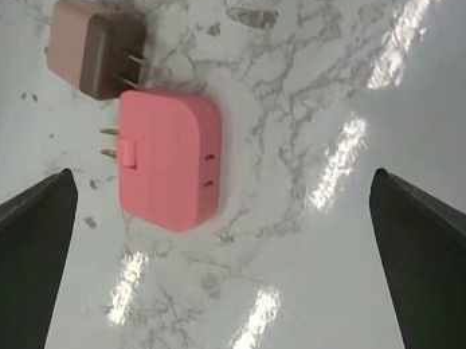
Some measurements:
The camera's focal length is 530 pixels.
Split the photo with one vertical cut so the brown plug and the pink adapter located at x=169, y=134 land in different parts: is the brown plug in the left or right part? left
If the items were numbered upward starting from the bottom of the picture, which of the brown plug or the pink adapter gets the smaller number? the pink adapter
Suppose this picture is shown in an ordinary, unmirrored preview. Does the pink adapter appear on the right or left side of the brown plug? right
Suppose the wrist-camera picture is spun 180 degrees. Of the pink adapter or the brown plug, which ends up closer to the image's bottom? the brown plug
